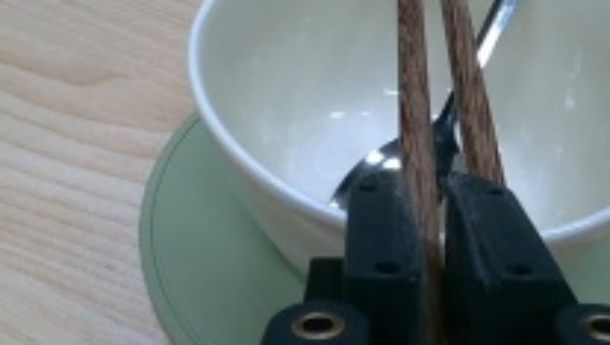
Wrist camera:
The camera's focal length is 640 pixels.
From the look of it, the cream bowl at pixel (313, 75) is 8.1 inches from the camera.
Out of the surface at (148, 148) and the surface at (81, 334), closest to the camera is the surface at (81, 334).
Measured from the camera, the surface at (184, 196) is 8.3 inches away.
The z-distance from the camera to the surface at (343, 10) is 7.9 inches.
Measured point to point, the surface at (343, 10) and the cream bowl at pixel (313, 75) are 0.9 inches apart.
The range from the camera to the surface at (296, 199) is 4.9 inches.
The depth of the surface at (437, 302) is 3.6 inches.
